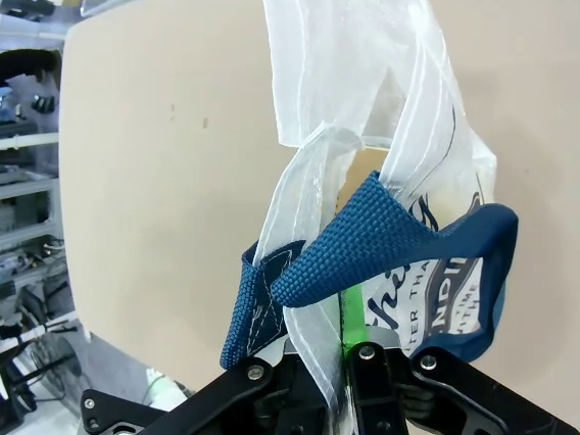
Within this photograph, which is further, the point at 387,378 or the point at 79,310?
the point at 79,310

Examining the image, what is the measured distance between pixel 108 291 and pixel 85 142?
0.246 metres

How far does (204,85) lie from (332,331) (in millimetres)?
373

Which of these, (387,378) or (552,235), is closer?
(387,378)

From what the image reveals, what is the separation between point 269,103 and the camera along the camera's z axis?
14.94 inches

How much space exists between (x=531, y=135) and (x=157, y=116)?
1.397 feet

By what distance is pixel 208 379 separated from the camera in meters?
0.490

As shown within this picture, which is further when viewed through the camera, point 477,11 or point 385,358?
point 477,11

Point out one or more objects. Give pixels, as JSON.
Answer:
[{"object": "shopping bag", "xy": [441, 278]}]

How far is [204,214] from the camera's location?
0.439 metres

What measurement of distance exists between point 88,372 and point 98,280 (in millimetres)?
1759

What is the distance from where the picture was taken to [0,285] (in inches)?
53.84

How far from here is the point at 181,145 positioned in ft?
1.437

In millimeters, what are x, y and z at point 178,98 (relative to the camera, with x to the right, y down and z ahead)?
(-139, -147, 429)

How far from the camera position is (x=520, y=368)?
30.8 cm

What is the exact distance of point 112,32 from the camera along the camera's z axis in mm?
466

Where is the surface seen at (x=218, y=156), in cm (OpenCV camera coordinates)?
(-8.3, -7.0, 41.7)

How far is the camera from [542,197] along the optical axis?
0.920ft
